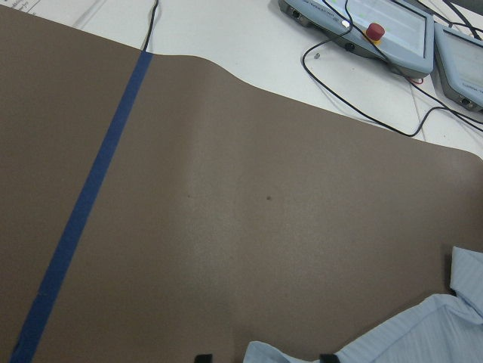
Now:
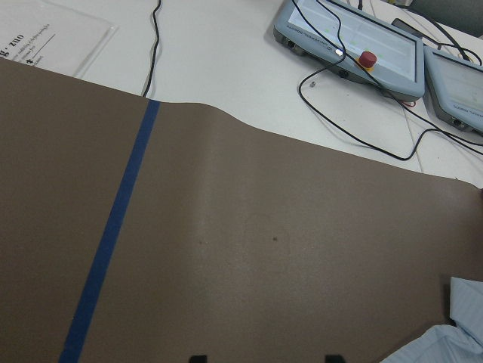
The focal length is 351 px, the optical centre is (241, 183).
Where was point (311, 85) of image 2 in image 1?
[315, 57]
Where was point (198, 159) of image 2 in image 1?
[191, 114]
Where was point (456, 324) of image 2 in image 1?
[456, 294]
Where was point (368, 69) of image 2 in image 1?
[375, 42]
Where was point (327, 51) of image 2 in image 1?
[334, 21]
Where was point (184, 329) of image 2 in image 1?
[167, 282]
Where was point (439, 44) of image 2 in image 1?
[450, 23]
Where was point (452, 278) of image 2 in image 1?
[454, 248]
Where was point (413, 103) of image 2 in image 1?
[420, 80]
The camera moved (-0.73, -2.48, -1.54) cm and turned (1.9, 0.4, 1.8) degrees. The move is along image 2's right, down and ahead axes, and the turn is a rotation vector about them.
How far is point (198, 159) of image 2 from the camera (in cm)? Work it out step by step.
Same point in image 1: (191, 114)
Lens distortion: small
Without the rotation = (191, 114) rotated by (-1.9, -0.4, -1.8) degrees = (187, 128)
Disparity in y = 128 - 159 = -31 px
Pixels from centre = 128 - 183 = -55 px
Depth = (focal length · move down - pixels from centre · move ahead) / disparity = (351 · (-2.48) - (-55) · (-1.54)) / (-31) = (-870.48 - 84.7) / (-31) = -955.18 / (-31) = 30.8 cm
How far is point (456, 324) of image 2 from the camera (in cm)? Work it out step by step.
Same point in image 1: (456, 294)
Lens distortion: small
Without the rotation = (456, 294) rotated by (-1.9, -0.4, -1.8) degrees = (459, 300)
Disparity in y = 300 - 324 = -24 px
Pixels from centre = 300 - 183 = 117 px
Depth = (focal length · move down - pixels from centre · move ahead) / disparity = (351 · (-2.48) - 117 · (-1.54)) / (-24) = (-870.48 - (-180.18)) / (-24) = -690.3 / (-24) = 28.8 cm
